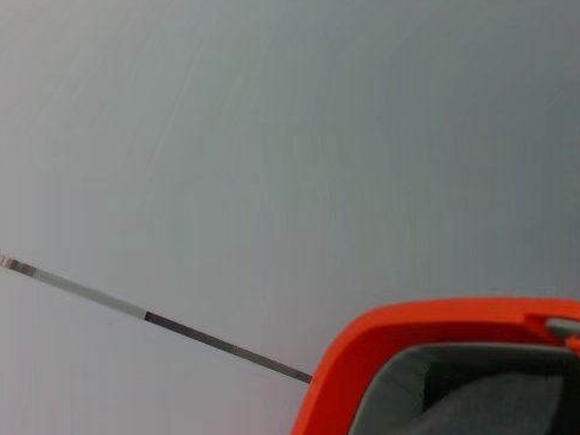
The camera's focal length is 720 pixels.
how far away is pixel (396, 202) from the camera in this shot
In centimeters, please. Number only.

37.2

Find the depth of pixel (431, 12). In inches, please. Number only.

15.0

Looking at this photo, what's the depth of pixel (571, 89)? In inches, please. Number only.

14.7

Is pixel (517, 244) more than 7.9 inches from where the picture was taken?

yes

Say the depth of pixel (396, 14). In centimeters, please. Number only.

38.3

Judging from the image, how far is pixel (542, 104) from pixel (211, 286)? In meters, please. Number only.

0.190

